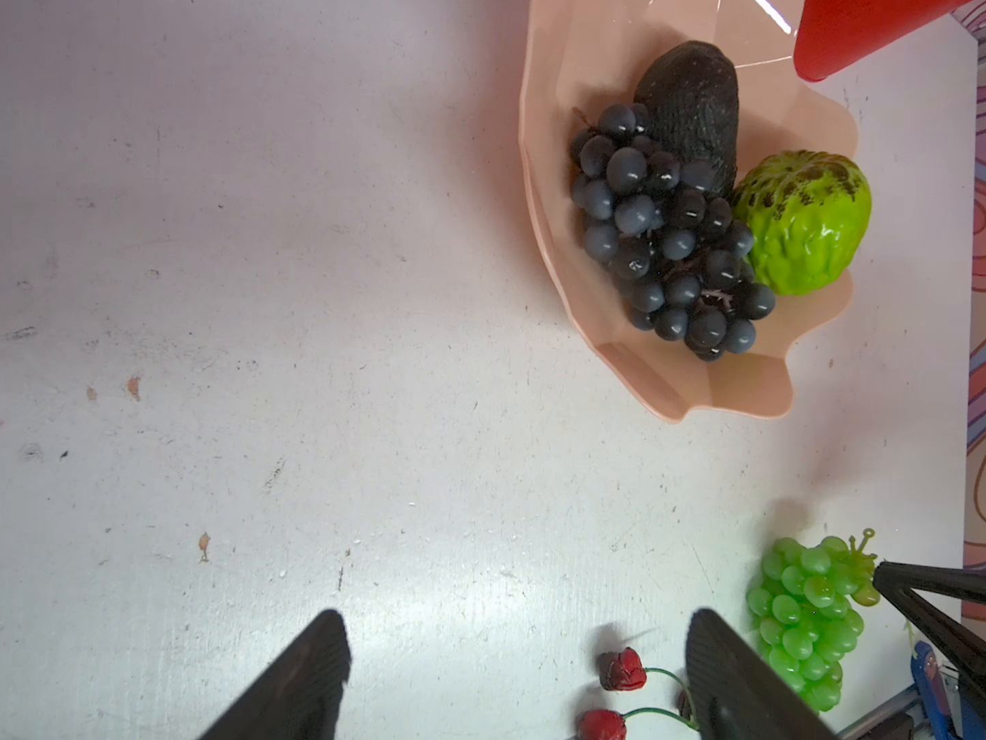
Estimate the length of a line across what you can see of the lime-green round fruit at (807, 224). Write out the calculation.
True size ≈ 7.7 cm
Edges: (786, 151), (826, 286)
Size in pixels = √((826 - 786)² + (286 - 151)²) = 141 px
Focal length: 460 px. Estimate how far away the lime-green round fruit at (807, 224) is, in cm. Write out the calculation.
Distance from the camera = focal length · true size / size in pixels = 460 · 7.7 / 141 = 25.1 cm
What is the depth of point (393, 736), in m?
0.22
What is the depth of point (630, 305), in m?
0.26
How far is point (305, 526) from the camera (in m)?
0.20
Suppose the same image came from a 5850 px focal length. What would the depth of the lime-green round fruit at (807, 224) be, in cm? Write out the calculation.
Distance from the camera = focal length · true size / size in pixels = 5850 · 7.7 / 141 = 319.5 cm
